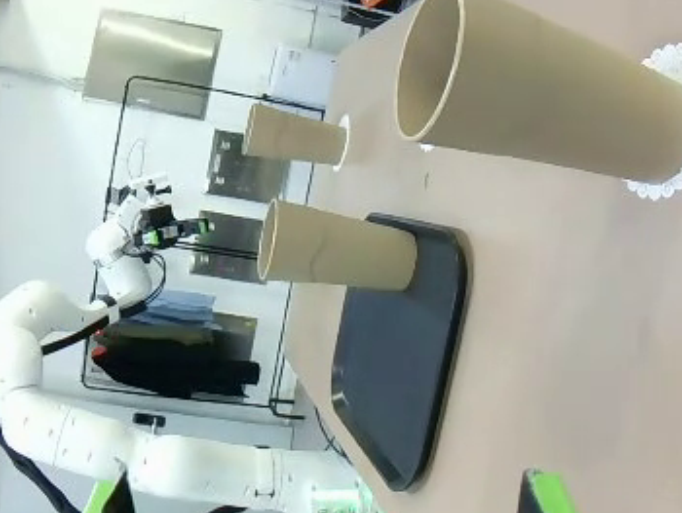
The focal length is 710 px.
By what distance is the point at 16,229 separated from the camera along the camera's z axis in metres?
4.622

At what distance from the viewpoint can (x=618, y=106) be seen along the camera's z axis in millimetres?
347

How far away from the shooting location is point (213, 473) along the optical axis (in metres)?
1.111

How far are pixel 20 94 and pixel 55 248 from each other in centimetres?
114.0

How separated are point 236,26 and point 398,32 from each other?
13.953ft

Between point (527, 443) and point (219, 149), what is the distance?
4.597 m

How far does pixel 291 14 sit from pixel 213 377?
8.709 feet

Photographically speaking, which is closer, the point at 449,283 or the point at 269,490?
the point at 449,283

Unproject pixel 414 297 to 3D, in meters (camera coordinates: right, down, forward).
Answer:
(0.077, 0.043, 0.743)

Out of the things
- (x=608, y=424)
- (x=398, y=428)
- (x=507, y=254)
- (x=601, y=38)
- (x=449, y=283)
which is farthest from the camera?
(x=398, y=428)

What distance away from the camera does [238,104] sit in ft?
16.126

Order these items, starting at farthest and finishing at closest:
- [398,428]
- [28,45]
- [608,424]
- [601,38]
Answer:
[28,45] > [398,428] > [601,38] > [608,424]

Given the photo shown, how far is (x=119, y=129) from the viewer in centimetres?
474.0

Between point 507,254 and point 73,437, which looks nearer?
point 507,254

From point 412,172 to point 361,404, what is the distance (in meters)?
0.285

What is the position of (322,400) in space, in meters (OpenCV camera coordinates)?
(-0.027, 0.212, 1.028)

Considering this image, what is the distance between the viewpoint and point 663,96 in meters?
0.359

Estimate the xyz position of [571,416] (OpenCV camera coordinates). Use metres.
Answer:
(0.153, 0.104, 0.443)

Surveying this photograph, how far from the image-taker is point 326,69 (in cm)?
498.3

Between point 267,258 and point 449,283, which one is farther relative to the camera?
point 267,258

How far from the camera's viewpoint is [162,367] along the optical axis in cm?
452.4

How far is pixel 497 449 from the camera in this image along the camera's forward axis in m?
0.527

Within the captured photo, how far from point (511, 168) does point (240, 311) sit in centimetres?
445.5
